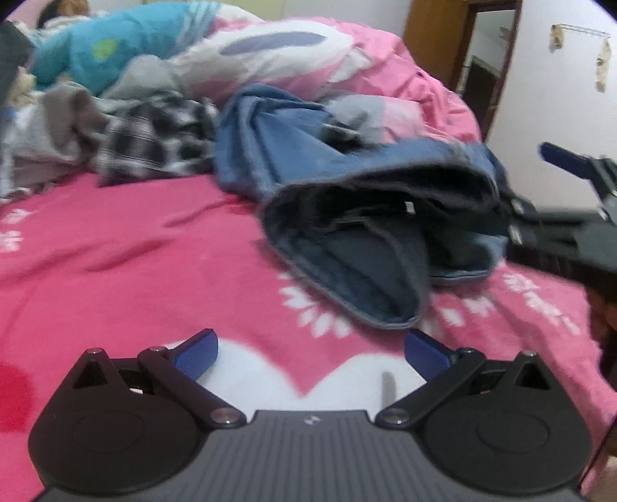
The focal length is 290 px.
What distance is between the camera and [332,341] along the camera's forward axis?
0.177m

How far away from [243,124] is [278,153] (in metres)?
0.065

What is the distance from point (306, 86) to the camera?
49.4 centimetres

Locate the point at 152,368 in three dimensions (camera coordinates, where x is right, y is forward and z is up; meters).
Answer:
(-0.050, 0.077, -0.033)

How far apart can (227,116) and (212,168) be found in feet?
0.258

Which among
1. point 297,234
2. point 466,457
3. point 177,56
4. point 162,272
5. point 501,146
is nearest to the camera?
point 466,457

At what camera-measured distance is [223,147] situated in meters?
0.347

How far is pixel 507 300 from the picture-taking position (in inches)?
9.96

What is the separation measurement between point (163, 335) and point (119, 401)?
10.2 cm

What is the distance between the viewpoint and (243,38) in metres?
0.403

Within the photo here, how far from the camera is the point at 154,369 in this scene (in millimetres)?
77

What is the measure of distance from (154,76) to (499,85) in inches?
92.94

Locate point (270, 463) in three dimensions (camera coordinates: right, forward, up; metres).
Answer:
(-0.008, 0.045, -0.038)

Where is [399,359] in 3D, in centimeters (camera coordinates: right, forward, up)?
(5.8, 17.3, -6.2)

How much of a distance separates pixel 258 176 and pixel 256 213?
40 mm

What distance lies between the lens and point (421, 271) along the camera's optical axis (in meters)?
0.177

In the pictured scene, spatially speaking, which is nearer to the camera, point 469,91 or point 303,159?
point 303,159

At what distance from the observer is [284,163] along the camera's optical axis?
12.56 inches

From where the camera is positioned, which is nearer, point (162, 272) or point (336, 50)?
point (162, 272)

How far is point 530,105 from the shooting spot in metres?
1.293

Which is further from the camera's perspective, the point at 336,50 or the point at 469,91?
the point at 469,91

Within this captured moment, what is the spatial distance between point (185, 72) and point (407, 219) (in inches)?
17.50

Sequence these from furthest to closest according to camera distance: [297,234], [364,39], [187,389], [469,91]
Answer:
[469,91], [364,39], [297,234], [187,389]
